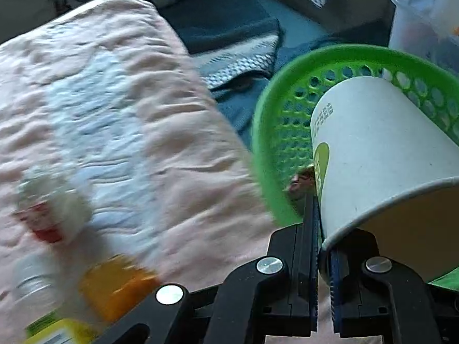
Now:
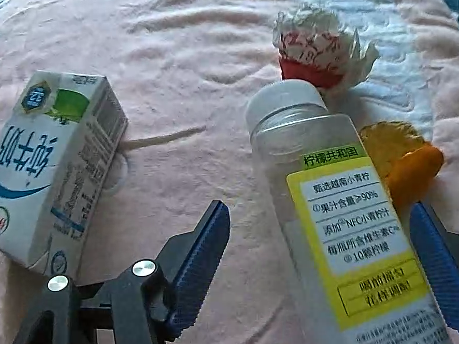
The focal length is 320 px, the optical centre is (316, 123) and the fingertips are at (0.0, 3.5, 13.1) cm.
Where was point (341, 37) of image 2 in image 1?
[46, 202]
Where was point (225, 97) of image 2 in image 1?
[14, 260]
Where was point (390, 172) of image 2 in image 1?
[107, 310]
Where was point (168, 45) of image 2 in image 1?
out of view
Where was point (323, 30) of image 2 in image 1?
[34, 201]
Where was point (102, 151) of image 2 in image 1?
out of view
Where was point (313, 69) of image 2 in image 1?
[44, 231]
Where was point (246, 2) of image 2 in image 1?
[17, 154]
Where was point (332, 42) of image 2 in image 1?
[40, 211]
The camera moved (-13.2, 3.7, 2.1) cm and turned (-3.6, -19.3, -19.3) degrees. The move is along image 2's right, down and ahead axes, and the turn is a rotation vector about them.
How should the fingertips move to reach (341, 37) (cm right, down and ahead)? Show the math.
Match in image 1: (46, 202)
Lens distortion: too large to triangulate
Estimated depth: about 17.1 cm
Right of the camera = (x - centre x) * depth / focal length = (341 - 316) * 17.1 / 320 = 1.3 cm
Down from the camera = (y - centre y) * depth / focal length = (37 - 123) * 17.1 / 320 = -4.6 cm
From the fingertips = (right, down, depth) - fingertips = (1.3, -4.6, 17.1) - (0.0, 3.5, 13.1) = (1.3, -8.1, 4.0) cm
Would the fingertips close on that exact spot? no
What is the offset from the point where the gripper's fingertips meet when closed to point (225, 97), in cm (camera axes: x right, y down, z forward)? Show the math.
Match in image 1: (14, 260)
Lens distortion: too large to triangulate
Estimated depth: about 19.5 cm
Right of the camera: about -5.7 cm
Down from the camera: about -1.6 cm
From the fingertips = (right, down, depth) - fingertips = (-5.7, -1.6, 19.5) - (0.0, 3.5, 13.1) = (-5.7, -5.1, 6.4) cm
Would the fingertips close on that exact spot? no
